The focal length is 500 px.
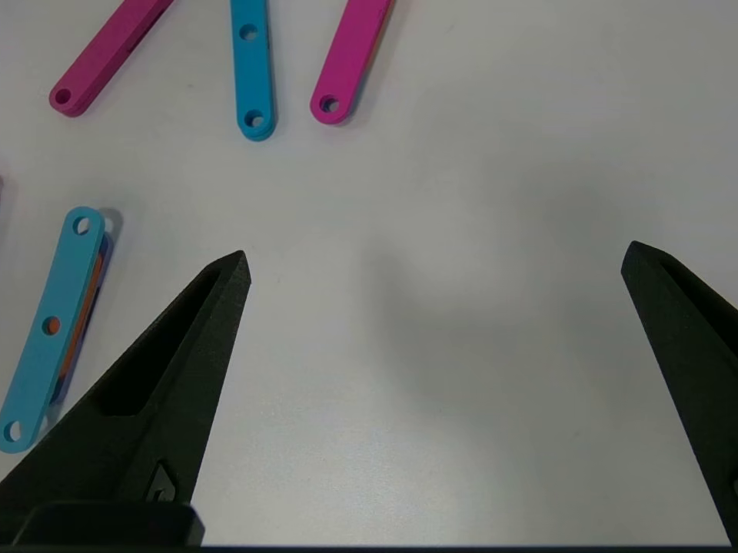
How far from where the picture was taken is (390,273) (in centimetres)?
23.3

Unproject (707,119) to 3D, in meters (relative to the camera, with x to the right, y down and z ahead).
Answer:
(0.157, -0.073, 0.222)

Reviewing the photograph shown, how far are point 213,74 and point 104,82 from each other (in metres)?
0.061

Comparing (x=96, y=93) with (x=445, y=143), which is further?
(x=96, y=93)

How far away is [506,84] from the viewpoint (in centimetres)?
24.2

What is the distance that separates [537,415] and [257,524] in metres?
0.131

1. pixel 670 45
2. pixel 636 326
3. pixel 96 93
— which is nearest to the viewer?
pixel 636 326

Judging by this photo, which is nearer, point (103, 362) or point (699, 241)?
point (699, 241)

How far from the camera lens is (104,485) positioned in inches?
2.76

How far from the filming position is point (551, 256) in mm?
222

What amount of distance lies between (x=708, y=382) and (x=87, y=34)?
13.32 inches

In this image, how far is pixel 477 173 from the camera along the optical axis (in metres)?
0.236

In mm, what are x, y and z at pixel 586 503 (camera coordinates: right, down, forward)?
(89, 93, 198)

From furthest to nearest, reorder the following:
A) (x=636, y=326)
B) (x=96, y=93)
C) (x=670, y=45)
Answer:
(x=96, y=93)
(x=670, y=45)
(x=636, y=326)

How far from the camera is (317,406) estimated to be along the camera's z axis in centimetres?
22.6

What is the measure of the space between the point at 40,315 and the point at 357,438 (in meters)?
0.162

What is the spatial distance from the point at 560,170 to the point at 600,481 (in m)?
0.138

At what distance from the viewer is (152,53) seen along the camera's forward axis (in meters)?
0.281

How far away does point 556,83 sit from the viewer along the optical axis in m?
0.238

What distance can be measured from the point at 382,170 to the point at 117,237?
5.48 inches

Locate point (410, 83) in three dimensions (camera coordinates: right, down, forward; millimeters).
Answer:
(21, -97, 251)

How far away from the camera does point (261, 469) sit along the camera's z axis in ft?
0.735
